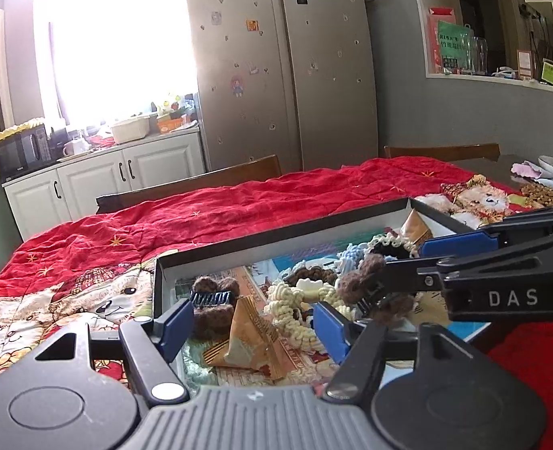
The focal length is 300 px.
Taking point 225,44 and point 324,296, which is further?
point 225,44

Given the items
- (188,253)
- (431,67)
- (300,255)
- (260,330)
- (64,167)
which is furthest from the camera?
(64,167)

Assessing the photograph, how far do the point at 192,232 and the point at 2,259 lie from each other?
195.3cm

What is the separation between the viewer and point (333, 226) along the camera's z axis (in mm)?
340

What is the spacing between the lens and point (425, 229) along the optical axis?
10.78 inches

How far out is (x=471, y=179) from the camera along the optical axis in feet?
1.653

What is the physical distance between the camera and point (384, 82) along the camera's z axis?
1421 mm

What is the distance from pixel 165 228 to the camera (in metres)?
0.431

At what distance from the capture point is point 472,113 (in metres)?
0.965

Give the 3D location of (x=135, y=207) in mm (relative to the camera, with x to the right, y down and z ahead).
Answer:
(-253, -33, 499)

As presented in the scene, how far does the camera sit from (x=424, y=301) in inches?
9.38

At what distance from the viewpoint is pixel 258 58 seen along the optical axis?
3.982ft

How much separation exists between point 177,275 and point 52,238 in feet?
1.087

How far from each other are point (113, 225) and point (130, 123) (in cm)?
138.5

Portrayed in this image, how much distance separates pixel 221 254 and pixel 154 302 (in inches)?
3.91

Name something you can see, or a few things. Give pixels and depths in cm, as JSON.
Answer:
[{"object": "shallow black box", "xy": [284, 235], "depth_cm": 32.4}, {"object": "fridge", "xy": [284, 73], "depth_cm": 127.5}, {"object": "brown triangular packet", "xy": [250, 339], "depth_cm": 18.6}]

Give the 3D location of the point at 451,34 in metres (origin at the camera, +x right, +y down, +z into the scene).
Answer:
(0.758, -0.804, 0.917)

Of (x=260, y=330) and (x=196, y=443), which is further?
(x=260, y=330)
